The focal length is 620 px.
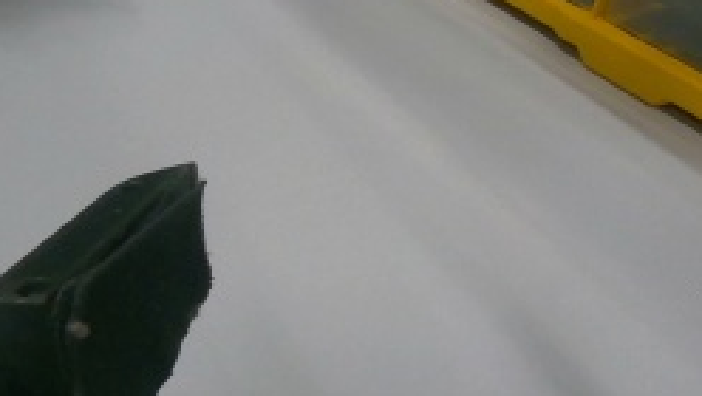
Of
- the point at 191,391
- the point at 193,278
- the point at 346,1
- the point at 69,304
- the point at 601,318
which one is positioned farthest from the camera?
the point at 346,1

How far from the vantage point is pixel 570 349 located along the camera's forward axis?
20.0 cm

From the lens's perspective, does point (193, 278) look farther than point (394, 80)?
No

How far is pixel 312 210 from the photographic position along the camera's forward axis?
0.242 meters

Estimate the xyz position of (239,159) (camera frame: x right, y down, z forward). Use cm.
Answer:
(-4.6, -1.6, 26.3)

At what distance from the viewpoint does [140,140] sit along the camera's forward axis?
0.268 metres

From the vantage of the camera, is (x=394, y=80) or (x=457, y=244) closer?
(x=457, y=244)

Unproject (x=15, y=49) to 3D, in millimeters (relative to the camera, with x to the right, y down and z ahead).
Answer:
(-166, -75, 316)

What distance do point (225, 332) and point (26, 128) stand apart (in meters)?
0.140

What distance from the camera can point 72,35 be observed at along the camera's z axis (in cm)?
33.1

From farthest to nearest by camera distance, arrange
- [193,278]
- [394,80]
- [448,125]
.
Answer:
[394,80] > [448,125] > [193,278]

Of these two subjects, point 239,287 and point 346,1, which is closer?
point 239,287

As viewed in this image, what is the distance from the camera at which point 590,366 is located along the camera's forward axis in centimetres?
19.6

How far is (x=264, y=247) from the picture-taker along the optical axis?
22.6 centimetres

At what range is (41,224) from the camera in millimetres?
228

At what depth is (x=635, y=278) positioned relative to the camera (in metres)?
0.226

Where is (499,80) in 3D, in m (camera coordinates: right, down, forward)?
(0.082, -0.065, 0.331)

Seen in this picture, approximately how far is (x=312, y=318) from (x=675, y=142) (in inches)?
8.28

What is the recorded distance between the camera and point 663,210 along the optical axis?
257 millimetres

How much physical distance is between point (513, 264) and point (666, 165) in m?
0.113

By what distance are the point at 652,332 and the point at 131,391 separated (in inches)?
7.24

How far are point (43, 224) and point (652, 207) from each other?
241 millimetres

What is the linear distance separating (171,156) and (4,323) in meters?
0.201
